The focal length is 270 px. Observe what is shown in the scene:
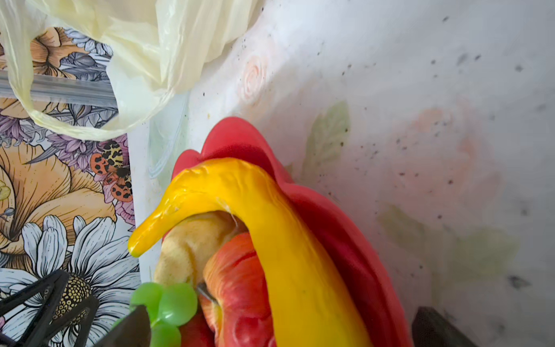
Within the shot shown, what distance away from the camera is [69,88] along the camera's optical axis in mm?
666

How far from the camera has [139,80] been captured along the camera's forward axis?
222 mm

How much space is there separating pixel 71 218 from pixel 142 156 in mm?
242

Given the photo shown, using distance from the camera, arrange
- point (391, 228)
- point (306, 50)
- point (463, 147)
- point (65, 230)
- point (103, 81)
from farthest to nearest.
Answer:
point (103, 81), point (65, 230), point (306, 50), point (391, 228), point (463, 147)

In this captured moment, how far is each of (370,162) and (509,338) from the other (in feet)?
0.268

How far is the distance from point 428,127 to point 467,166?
0.021 m

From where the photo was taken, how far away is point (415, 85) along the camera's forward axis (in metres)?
0.118

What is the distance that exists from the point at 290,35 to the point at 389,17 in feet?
0.243

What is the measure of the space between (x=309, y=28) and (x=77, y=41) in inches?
24.20

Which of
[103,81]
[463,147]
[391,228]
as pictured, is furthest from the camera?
[103,81]

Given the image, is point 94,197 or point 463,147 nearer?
point 463,147

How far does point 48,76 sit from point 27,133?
133 mm

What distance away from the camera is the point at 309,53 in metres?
0.168

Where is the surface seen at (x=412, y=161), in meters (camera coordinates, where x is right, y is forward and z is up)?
(0.061, 0.120, 0.005)

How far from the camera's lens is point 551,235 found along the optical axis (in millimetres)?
86

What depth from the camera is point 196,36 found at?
0.603 ft

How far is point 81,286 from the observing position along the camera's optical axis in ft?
1.942

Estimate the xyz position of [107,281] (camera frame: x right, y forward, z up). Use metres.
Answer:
(-0.385, 0.619, -0.228)

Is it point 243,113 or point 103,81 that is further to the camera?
point 103,81

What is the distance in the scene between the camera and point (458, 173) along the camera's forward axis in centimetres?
10.6

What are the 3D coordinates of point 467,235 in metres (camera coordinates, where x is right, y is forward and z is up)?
(0.075, 0.105, -0.023)

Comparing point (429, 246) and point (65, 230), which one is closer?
point (429, 246)

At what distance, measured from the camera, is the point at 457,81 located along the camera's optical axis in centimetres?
10.5
